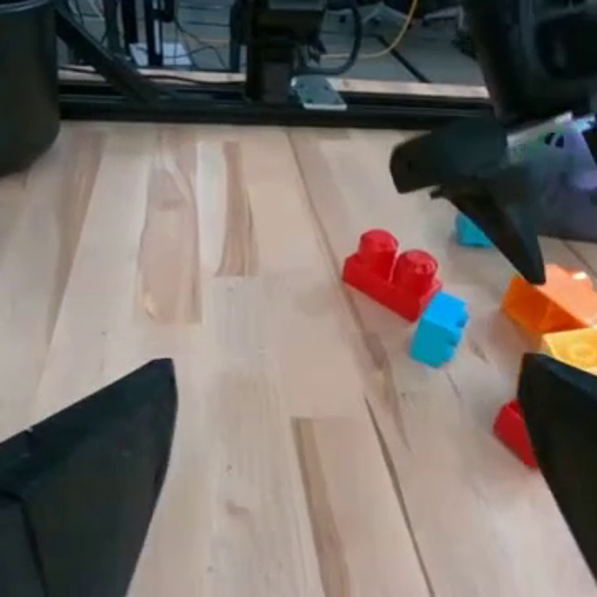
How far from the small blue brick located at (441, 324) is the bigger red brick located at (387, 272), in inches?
Approx. 2.7 inches.
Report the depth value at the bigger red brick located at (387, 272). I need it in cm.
Approx. 37.2 centimeters.
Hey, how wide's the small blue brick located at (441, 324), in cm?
Approx. 2.8 centimeters.
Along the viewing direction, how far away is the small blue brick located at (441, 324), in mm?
Approx. 316 millimeters.
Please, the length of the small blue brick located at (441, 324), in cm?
Approx. 4.5 centimeters.
